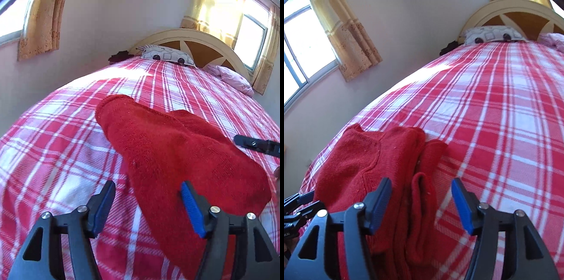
The distance separating the red sweater at (168, 155) and the patterned pillow at (168, 55) is roughly 1380 millimeters.
Out of the red sweater at (168, 155) and the patterned pillow at (168, 55), closest to the camera is the red sweater.
Between the headboard at (200, 46) and the spot at pixel (153, 119), the greater distance from the camera belongs to the headboard at (200, 46).
From where the picture was taken, the spot at pixel (57, 87) is about 1128 millimeters away.
The range from the camera to the spot at pixel (172, 65) is 1195 millimeters.
Seen from the camera, the spot at pixel (118, 77) lies at a depth of 449 millimeters.
